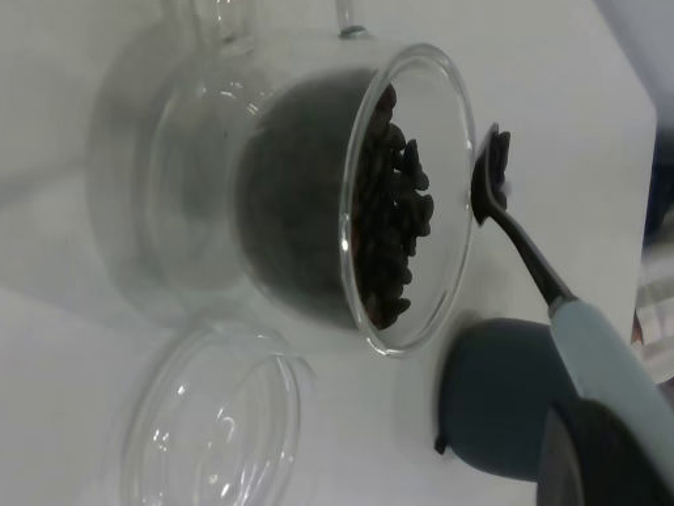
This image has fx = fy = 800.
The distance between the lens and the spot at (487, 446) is 0.450 metres.
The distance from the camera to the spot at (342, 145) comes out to 0.212 metres.
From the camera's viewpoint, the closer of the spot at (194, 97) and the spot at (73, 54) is the spot at (73, 54).
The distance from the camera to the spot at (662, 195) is 1.309 metres.
